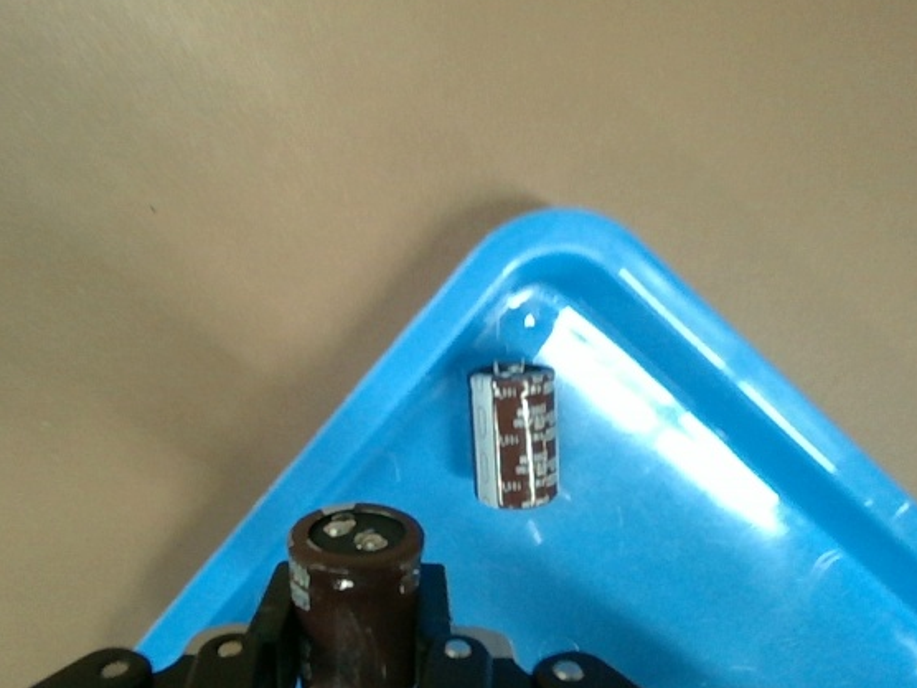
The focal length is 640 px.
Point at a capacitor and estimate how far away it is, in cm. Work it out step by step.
Position in the image: (513, 395)
Endpoints: (474, 437), (556, 434)
Apparent size = √((556 − 474)² + (437 − 434)²) = 82 px
Real size ≈ 2.8 cm
Distance from the camera = focal length × real size / apparent size = 640 × 2.8 / 82 = 21.9 cm
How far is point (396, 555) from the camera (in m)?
0.136
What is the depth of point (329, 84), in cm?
21.8
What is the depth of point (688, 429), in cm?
24.3
